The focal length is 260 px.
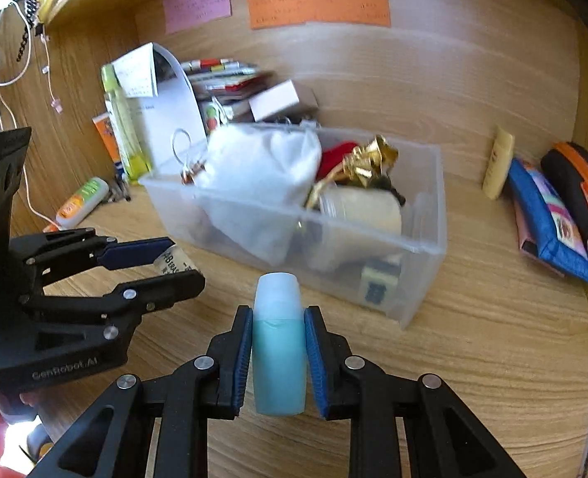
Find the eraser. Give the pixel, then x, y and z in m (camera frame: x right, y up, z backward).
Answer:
(170,262), at (-0.083, -0.015, -0.157)

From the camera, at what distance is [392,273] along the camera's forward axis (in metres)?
0.144

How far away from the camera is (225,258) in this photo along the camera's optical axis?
9.05 inches

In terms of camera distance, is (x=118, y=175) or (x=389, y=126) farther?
(x=118, y=175)

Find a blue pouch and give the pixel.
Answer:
(549, 221)

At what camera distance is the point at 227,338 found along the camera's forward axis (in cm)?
9.2

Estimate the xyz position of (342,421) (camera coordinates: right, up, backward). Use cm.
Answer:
(3.1, -10.7, -12.0)

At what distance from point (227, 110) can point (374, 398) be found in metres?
0.340

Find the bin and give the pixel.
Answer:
(429, 241)

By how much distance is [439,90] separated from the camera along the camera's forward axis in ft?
0.879

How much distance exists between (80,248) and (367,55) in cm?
38.9

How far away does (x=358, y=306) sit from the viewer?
7.23 inches

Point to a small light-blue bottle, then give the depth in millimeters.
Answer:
(279, 362), 102 millimeters

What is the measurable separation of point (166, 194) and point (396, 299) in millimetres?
202

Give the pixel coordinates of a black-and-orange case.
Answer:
(578, 188)

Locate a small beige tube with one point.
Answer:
(497, 167)

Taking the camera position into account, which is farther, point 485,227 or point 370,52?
point 370,52

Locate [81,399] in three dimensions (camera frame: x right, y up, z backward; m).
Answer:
(-0.164, -0.124, -0.115)

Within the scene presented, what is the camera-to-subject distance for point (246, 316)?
109mm

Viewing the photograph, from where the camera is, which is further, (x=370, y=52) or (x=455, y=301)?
(x=370, y=52)

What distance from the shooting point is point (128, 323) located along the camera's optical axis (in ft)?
0.307

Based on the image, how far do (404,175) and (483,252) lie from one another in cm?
12.0

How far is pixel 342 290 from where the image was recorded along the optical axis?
182mm
